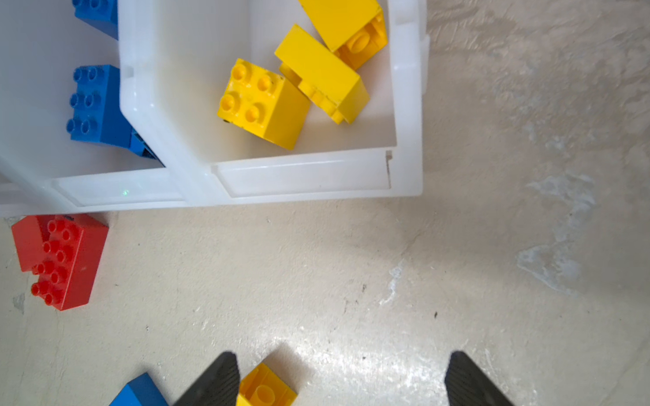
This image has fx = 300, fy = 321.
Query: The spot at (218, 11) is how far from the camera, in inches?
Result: ~6.9 inches
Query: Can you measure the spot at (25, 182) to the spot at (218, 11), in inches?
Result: ~6.2 inches
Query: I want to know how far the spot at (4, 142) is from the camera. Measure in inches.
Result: ~7.2 inches
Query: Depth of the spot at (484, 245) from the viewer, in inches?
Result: ~6.3 inches
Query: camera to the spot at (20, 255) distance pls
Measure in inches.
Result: ~10.3 inches
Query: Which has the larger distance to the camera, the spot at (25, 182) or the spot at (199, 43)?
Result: the spot at (25, 182)
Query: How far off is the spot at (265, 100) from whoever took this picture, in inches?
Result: ~6.2 inches
